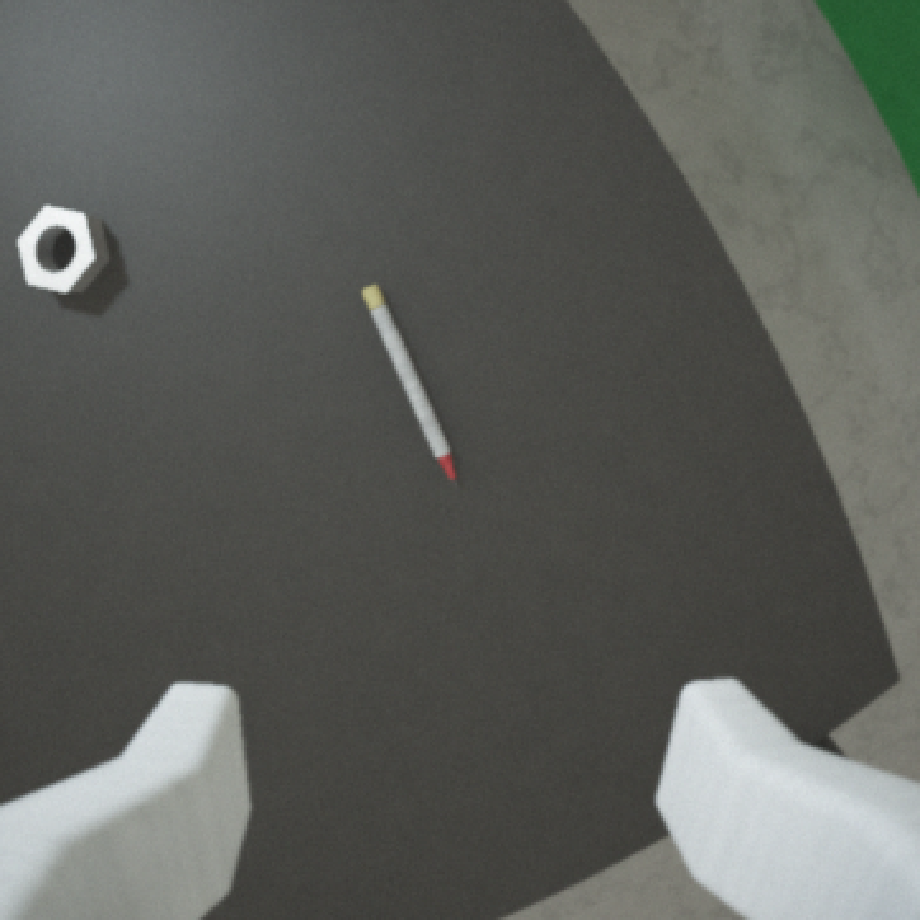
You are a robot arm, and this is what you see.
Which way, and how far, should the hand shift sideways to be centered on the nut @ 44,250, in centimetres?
18.4 left
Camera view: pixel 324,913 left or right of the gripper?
left
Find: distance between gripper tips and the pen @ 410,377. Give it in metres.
0.262
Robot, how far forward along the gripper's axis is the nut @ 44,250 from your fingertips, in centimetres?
26.3
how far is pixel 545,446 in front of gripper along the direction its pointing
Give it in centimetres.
26.8
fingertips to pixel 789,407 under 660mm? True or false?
True
